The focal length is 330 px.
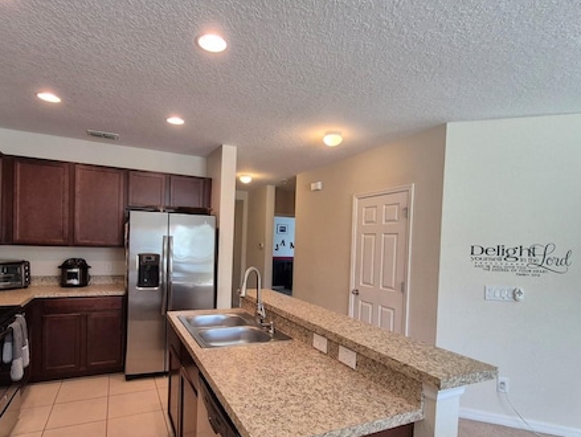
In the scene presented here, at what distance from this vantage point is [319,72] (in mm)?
2182

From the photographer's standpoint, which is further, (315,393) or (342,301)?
(342,301)

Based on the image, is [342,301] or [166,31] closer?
[166,31]

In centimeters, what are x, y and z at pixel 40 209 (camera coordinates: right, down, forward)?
(-262, -8, 334)

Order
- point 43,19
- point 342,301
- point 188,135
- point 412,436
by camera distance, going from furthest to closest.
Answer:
point 342,301 > point 188,135 > point 43,19 > point 412,436

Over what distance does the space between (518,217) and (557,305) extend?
29.5 inches

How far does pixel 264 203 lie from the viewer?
6.52m

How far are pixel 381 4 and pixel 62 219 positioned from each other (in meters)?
3.51

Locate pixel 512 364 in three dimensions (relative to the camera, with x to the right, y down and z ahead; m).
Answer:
(1.83, 1.23, 2.78)

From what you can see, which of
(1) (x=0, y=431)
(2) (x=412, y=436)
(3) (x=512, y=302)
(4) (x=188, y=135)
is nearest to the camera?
(2) (x=412, y=436)

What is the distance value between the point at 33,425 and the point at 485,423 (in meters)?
3.62

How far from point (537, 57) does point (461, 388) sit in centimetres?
189

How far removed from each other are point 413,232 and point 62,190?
3.65 meters

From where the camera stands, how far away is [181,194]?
13.1 ft

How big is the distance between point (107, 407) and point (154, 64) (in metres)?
2.72

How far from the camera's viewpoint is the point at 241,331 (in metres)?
2.07

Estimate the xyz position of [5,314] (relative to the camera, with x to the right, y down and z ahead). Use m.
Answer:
(-2.00, 0.68, 2.16)

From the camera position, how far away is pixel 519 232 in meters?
2.84

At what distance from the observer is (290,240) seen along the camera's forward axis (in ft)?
28.5

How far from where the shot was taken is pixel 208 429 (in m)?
1.28

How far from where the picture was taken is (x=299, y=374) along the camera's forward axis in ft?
4.53

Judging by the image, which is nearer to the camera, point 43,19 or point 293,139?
point 43,19

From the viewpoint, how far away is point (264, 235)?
20.9 feet
